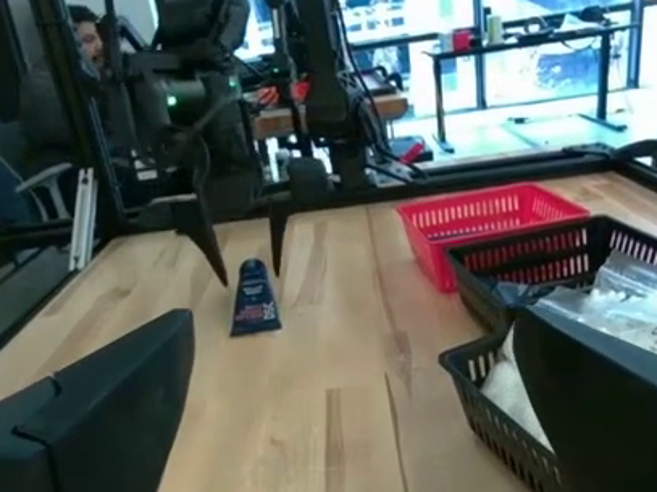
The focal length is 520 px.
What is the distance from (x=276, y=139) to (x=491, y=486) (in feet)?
5.232

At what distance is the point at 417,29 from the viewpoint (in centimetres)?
360.1

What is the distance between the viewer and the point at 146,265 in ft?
2.170

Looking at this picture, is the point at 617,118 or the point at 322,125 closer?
the point at 322,125

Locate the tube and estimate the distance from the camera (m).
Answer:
[255,308], 0.491 m

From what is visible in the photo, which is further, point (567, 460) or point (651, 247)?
point (651, 247)

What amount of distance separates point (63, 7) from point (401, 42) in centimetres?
327.8

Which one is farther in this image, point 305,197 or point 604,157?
point 604,157

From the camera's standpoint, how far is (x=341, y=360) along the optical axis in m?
0.413

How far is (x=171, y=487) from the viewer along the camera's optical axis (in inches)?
12.32

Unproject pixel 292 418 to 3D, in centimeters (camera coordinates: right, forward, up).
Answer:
(-2.4, 35.8, -11.8)

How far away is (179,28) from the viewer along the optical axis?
0.459 meters

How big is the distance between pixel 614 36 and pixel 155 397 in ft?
13.873

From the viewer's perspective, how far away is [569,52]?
360.8 centimetres

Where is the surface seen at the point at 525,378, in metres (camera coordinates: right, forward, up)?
(0.039, 0.104, -0.026)

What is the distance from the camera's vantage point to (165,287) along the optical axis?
58.3cm

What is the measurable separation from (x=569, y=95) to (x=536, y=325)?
4112 millimetres

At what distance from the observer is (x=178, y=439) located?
35.2 cm
